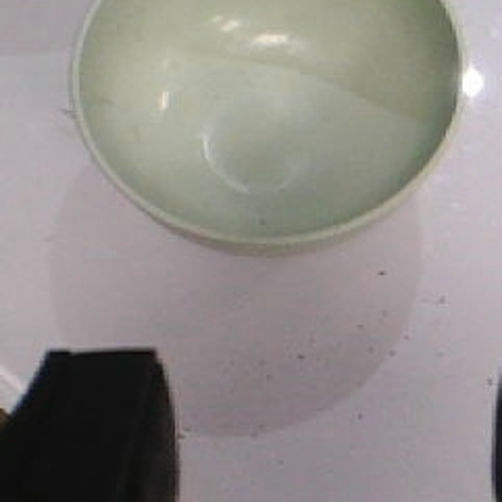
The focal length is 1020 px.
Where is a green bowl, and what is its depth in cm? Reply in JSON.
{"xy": [267, 65], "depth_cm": 39.2}
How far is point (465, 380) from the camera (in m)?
0.355
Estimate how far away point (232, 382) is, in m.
0.353
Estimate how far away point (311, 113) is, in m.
0.387
